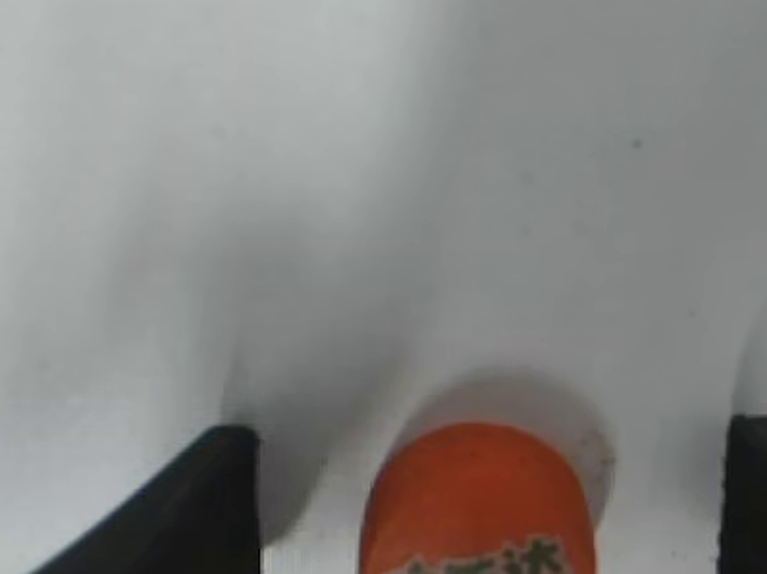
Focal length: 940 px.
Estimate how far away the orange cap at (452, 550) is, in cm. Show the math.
True size ≈ 2.6 cm
Endpoints: (361, 550), (594, 550)
Apparent size = 594 − 361 = 233 px
Distance = focal length × true size / apparent size = 940 × 2.6 / 233 = 10.5 cm
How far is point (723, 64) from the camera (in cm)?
10.5
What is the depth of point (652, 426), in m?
0.119
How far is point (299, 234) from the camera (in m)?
0.111
